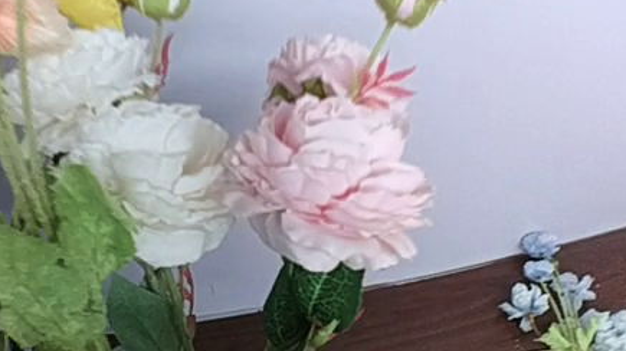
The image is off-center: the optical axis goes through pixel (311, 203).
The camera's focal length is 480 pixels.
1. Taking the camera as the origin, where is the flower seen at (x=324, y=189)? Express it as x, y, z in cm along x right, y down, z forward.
(0.4, -0.4, 14.8)
